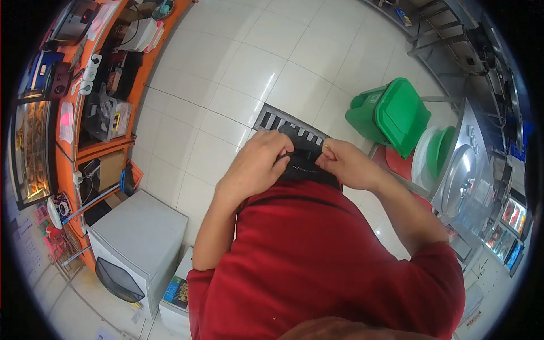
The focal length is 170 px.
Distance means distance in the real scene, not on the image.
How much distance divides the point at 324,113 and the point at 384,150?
0.574 m

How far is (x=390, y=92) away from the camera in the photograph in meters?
0.704

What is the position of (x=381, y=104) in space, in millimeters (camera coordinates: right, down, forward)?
(581, -369, 734)

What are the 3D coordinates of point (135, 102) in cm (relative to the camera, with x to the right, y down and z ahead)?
(-118.3, -62.3, 106.6)

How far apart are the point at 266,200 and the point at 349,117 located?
1.189m

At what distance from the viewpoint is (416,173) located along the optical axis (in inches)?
32.34

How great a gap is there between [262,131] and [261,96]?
40.92 inches

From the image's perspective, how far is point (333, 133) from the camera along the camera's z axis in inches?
51.18

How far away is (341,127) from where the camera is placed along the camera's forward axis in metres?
1.280

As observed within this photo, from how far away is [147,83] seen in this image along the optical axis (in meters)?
1.109

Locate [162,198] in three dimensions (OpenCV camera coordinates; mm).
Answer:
(-1075, 232, 1453)

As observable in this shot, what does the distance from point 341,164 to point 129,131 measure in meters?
1.677

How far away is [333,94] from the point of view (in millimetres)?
1218

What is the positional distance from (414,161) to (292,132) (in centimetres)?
90.2

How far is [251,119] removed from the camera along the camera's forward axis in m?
1.284

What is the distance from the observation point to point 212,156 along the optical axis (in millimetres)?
1367

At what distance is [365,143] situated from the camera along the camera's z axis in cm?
127.7
